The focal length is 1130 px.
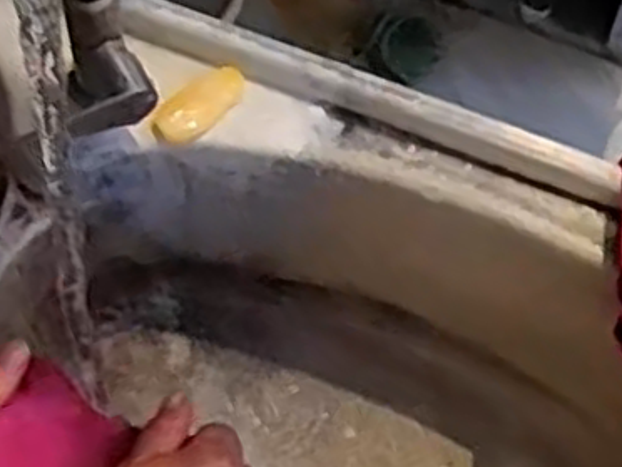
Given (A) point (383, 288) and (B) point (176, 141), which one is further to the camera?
(A) point (383, 288)

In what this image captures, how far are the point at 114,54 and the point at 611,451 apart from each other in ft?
1.26

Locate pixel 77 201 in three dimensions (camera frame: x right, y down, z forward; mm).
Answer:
(-132, -18, 644)

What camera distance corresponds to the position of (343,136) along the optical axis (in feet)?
2.08

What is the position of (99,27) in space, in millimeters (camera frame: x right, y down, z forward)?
(-111, -108, 587)

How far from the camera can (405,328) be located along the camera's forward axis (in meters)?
0.74

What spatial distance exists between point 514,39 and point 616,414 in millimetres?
992

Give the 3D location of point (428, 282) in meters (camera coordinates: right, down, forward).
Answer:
(0.072, 0.029, 0.700)

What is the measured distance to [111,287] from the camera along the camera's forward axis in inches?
28.00

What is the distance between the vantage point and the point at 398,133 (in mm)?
632

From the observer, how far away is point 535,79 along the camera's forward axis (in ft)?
5.23

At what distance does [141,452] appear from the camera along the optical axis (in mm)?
519

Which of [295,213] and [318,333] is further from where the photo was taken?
[318,333]

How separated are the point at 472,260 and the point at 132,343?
0.22m

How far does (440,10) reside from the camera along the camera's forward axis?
5.303 ft

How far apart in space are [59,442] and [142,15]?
259mm

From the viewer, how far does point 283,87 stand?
64.3 centimetres

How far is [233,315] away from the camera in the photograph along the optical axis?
2.453ft

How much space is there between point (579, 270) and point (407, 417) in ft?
0.56

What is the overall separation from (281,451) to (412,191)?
203 millimetres

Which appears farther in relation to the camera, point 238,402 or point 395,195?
point 238,402
